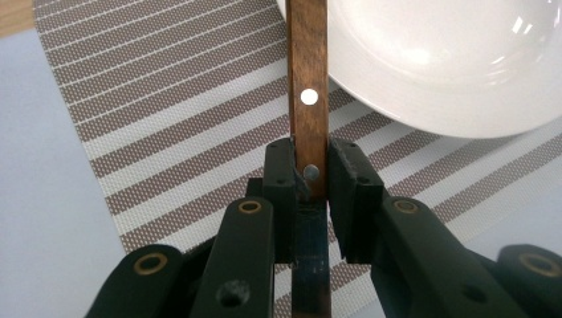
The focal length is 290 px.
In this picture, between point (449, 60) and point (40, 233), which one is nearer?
point (40, 233)

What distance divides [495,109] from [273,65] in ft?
0.42

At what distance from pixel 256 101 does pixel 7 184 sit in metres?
0.14

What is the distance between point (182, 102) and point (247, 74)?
1.69 inches

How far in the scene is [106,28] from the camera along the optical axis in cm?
17.8

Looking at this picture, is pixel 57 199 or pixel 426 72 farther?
pixel 426 72

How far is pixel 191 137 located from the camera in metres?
0.17

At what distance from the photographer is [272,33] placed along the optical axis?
0.19 meters

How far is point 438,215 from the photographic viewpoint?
0.556 ft

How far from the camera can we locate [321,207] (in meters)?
0.10

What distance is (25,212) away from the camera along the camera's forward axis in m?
0.15

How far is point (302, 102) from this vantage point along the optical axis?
95 millimetres

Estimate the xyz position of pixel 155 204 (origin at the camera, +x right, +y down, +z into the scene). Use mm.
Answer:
(-69, 25, 157)

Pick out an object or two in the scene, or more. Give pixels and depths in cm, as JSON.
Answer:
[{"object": "striped placemat", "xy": [165, 100], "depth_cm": 17.0}, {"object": "riveted wooden handle", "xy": [308, 80], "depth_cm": 9.6}, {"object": "empty white plate", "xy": [449, 60], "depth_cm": 18.3}]

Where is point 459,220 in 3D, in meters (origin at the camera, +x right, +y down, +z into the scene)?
(0.106, 0.036, 0.170)

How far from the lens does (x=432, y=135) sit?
179mm

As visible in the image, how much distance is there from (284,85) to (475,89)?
0.11m

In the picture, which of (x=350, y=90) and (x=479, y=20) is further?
(x=479, y=20)
